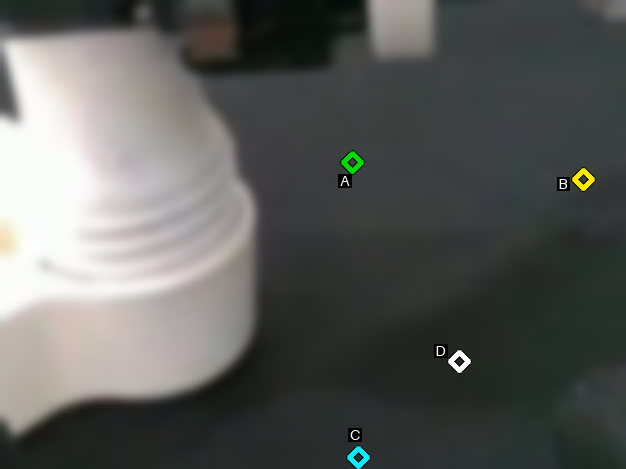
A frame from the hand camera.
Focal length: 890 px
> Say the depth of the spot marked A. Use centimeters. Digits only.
34.5
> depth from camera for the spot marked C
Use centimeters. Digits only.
22.6
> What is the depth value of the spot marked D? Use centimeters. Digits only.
25.5
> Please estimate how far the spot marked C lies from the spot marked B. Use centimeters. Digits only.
15.5
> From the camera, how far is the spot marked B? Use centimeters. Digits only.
33.1
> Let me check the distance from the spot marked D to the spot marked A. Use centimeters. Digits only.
11.3
